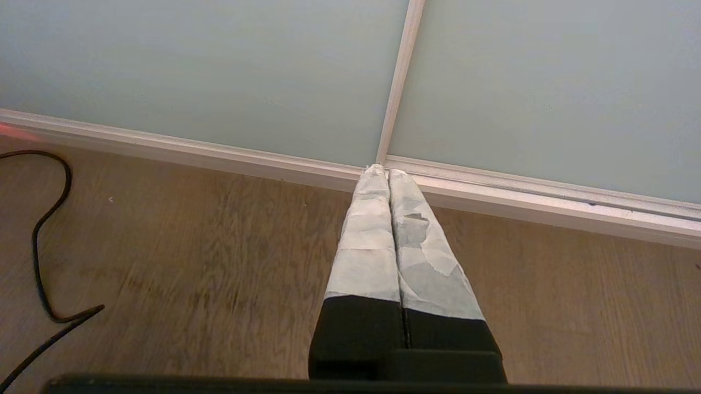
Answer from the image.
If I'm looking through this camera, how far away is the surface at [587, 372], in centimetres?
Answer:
The depth is 65.3 centimetres.
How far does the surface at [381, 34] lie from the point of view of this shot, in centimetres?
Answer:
It's 43.3 centimetres away.
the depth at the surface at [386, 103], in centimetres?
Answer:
Estimated at 54.2 centimetres.
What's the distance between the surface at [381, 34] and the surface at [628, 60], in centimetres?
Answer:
Around 30.6 centimetres, point to point.
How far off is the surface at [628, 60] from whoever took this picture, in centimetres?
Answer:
It's roughly 43.1 centimetres from the lens.
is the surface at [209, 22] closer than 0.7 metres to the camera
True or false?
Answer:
true
